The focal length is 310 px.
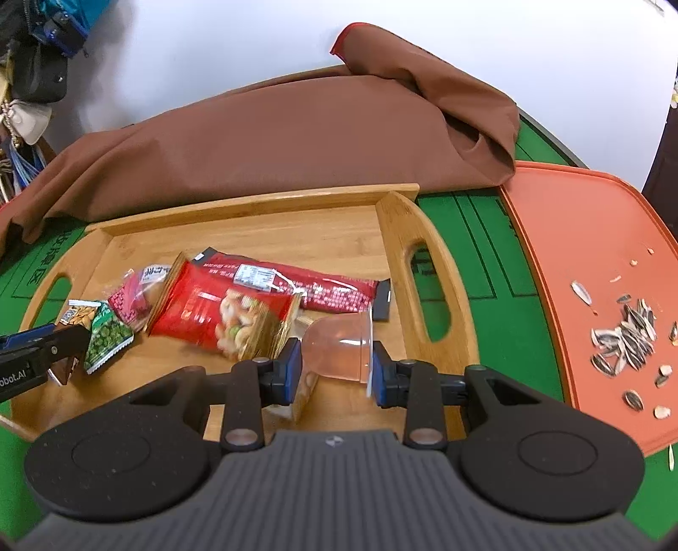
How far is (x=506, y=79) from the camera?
63.8 cm

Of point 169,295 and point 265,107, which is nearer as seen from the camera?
point 169,295

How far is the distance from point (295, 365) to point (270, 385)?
19 millimetres

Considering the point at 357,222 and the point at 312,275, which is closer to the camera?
the point at 312,275

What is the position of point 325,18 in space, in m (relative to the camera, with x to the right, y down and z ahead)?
(-0.021, -0.596, 0.573)

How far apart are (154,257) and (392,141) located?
0.271 meters

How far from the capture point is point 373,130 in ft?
1.080

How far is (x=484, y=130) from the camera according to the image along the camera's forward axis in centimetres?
31.9

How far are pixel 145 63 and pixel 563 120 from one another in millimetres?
1219

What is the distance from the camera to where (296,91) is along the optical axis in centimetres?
36.2

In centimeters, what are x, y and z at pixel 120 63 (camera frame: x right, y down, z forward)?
(-62.4, -60.0, 61.0)

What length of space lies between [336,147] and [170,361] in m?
0.258

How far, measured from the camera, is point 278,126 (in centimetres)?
33.2

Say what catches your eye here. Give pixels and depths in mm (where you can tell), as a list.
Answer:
- long dark-red packet (305,282): 215 mm
- clear jelly cup (339,350)
- tray (263,229): 277 mm
- green pea packet (106,335): 179 mm
- orange board (593,263): 227 mm
- red nut bag (216,312): 171 mm

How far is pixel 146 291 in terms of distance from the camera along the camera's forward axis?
0.200m

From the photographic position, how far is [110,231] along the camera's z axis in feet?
0.958

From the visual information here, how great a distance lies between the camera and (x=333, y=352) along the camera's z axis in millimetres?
148
